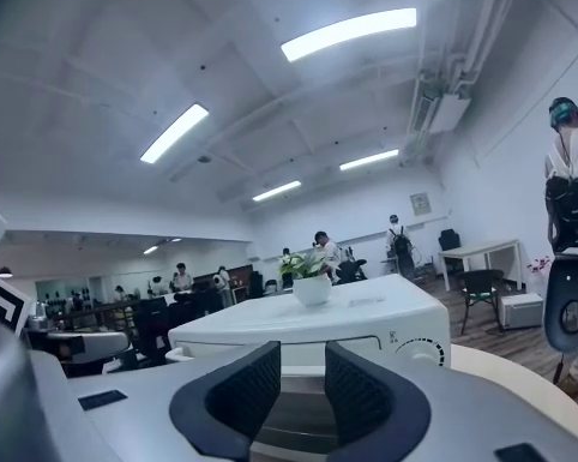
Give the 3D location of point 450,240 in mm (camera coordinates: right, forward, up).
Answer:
(3633, 3208, -126)

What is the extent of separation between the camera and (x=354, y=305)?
208 millimetres

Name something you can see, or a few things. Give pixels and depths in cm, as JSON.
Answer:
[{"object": "round dial", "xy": [425, 353], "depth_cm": 11.6}]

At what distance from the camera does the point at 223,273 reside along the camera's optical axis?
4804 mm

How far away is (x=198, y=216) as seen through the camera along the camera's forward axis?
13.187 ft

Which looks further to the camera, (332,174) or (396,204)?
(332,174)

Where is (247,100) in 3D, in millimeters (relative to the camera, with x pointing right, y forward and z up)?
(-628, 2393, 1915)

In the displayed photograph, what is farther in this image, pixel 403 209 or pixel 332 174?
pixel 332 174

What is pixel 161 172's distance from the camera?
3274 millimetres

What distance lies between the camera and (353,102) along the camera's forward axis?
2528 millimetres

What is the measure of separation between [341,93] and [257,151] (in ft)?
6.132

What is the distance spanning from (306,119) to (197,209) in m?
2.975

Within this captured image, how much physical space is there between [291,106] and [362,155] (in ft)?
6.626

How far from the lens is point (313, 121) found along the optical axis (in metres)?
2.933

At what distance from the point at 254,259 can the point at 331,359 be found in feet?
17.993

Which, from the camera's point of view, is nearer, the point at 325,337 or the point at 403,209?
the point at 325,337

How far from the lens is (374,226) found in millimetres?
4100

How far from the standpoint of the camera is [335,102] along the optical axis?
2535 mm
